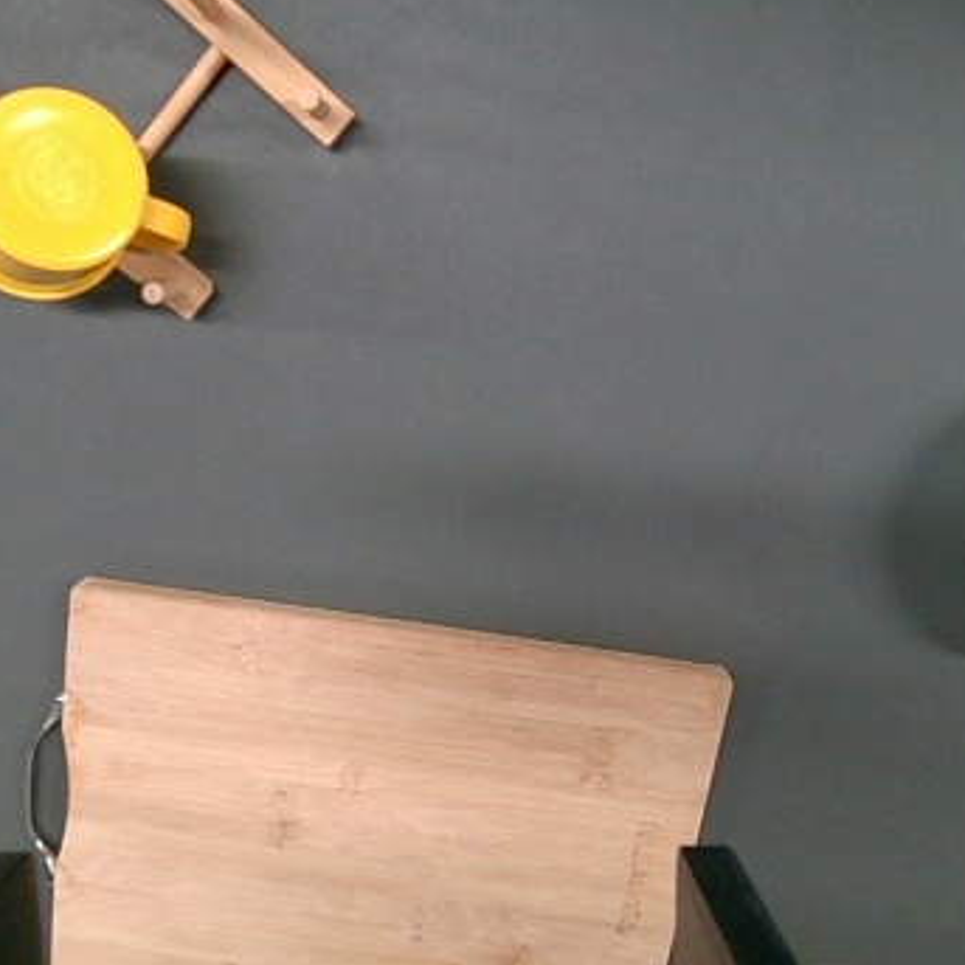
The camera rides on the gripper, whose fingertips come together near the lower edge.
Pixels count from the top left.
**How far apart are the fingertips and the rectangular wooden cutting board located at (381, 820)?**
16.2 inches

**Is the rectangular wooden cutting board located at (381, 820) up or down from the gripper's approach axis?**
down

